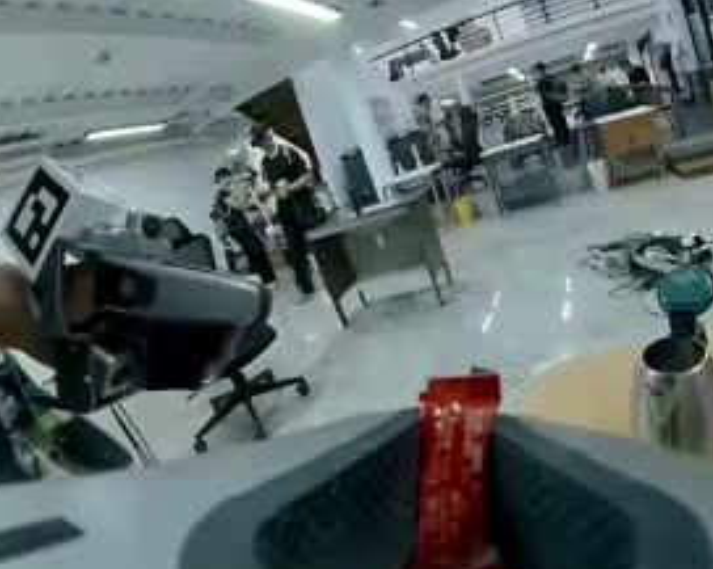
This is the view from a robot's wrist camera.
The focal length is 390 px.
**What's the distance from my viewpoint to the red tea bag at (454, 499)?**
0.1 m

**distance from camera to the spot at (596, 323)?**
1.7 m

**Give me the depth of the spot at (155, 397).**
3.0 m

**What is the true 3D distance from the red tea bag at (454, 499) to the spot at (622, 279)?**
2.3 m

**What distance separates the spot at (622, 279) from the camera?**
1.9 m

